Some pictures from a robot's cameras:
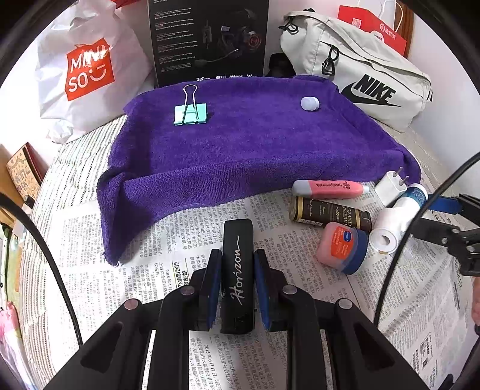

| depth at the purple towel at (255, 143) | 7 in |
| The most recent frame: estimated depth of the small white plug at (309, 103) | 9 in |
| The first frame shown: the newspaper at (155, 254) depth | 5 in |
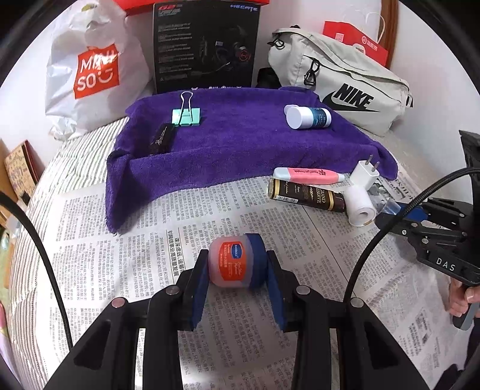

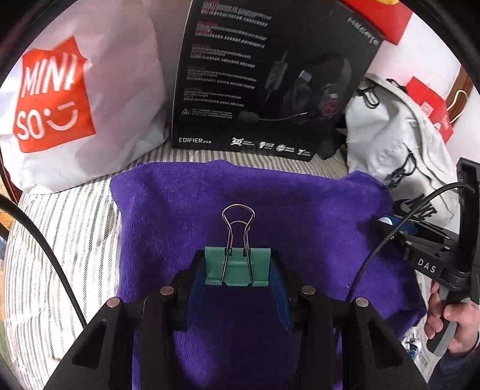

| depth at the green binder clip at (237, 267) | 4 in |
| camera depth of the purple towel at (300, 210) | 8 in |
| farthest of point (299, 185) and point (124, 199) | point (299, 185) |
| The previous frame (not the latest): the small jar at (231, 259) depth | 4 in |
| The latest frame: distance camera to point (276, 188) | 7 in |
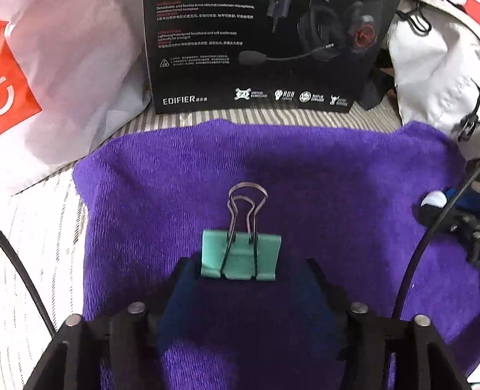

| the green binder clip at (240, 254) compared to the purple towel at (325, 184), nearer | the green binder clip |
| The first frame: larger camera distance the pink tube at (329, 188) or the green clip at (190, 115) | the green clip |
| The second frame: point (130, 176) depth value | 5 in |
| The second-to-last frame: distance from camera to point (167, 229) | 6 in |
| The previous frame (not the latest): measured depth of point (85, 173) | 5 in |
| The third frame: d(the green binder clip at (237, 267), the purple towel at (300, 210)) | 5 in |
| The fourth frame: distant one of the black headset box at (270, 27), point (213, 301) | the black headset box at (270, 27) |
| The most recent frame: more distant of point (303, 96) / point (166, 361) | point (303, 96) |
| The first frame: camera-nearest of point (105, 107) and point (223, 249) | point (223, 249) |
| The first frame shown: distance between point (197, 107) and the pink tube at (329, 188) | 7 in |
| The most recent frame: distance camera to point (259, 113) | 8 in |
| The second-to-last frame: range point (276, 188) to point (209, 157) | 4 in |
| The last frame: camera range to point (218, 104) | 8 in |
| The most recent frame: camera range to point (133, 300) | 4 in |
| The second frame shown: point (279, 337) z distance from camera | 4 in |
